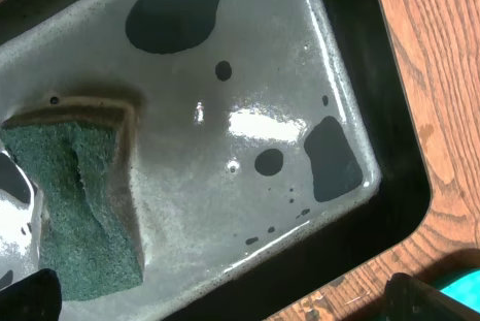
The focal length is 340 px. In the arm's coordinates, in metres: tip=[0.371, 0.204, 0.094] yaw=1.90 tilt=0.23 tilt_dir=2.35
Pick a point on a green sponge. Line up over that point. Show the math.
Green sponge: pixel (62, 152)
Where the gripper would land: (185, 172)
Gap right in the picture ≈ -0.052 m
Gap up in the picture ≈ 0.023 m
Picture right, in the arm's axes = (cos(yaw), sin(yaw)) = (cos(1.90), sin(1.90)) = (-0.323, 0.946)
Picture up, in the arm's axes = (-sin(yaw), cos(yaw)) = (-0.946, -0.323)
Move = gap right × picture right + gap up × picture up = -0.052 × (-0.323, 0.946) + 0.023 × (-0.946, -0.323) = (-0.005, -0.057) m
Goal = tip + move = (0.371, 0.204) + (-0.005, -0.057) = (0.366, 0.147) m
Distance to move = √((-0.005)² + (-0.057)²) = 0.057 m
Lined up before moving (within 0.02 m)? 0.057 ≥ 0.02, so no
